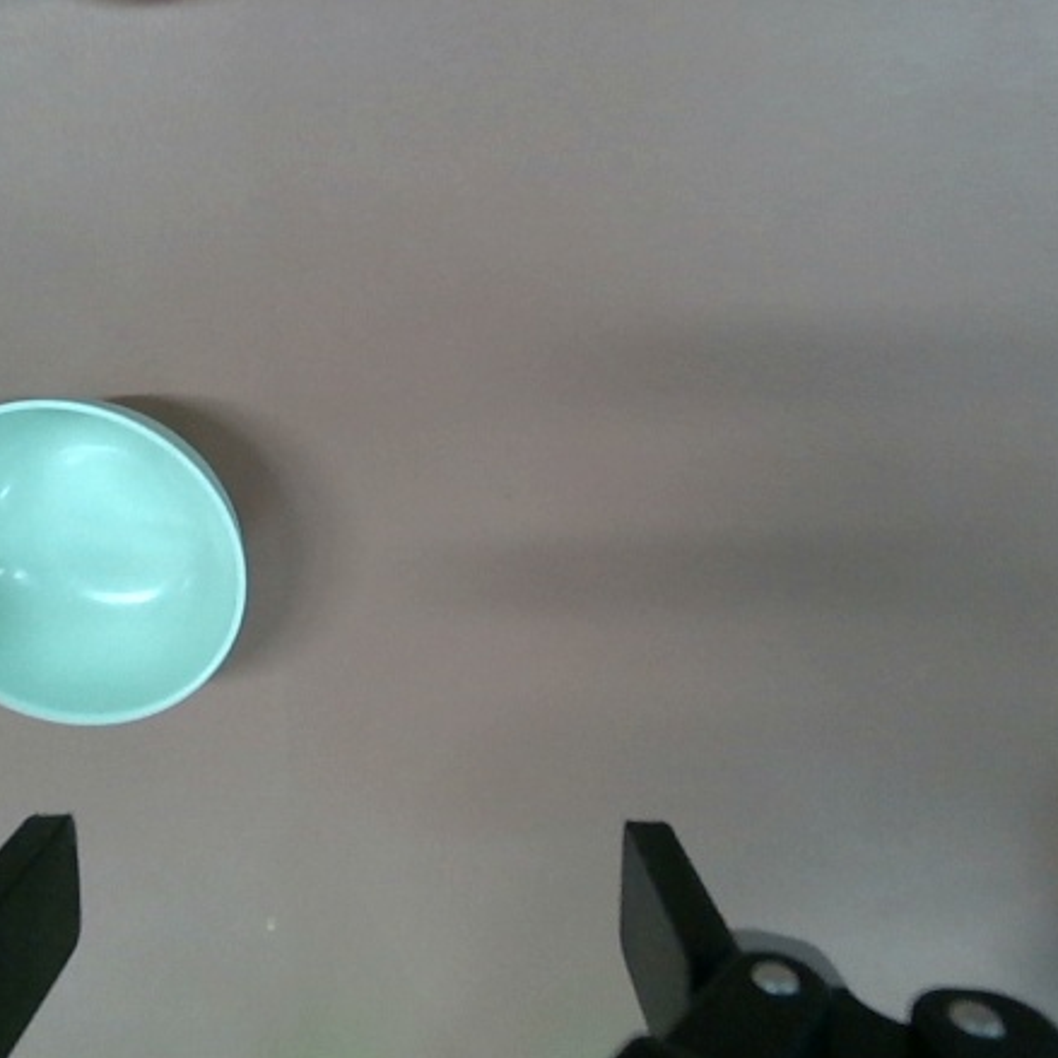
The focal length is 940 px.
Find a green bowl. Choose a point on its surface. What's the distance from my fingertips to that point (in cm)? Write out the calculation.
Where the fingertips would meet: at (359, 842), depth ≈ 16.4 cm
Green bowl: at (63, 536), depth ≈ 39.9 cm
Ahead = object depth - fingertip depth = 39.9 - 16.4 = 23.5 cm
Right of the fingertips ≈ -14.2 cm
Down from the fingertips ≈ -4.5 cm
Distance = √(ahead² + right² + down²) = √(23.5² + (-14.2)² + (-4.5)²) = 27.8 cm
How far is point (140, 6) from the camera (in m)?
0.329
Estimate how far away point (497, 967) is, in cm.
49.6
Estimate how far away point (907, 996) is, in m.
0.507
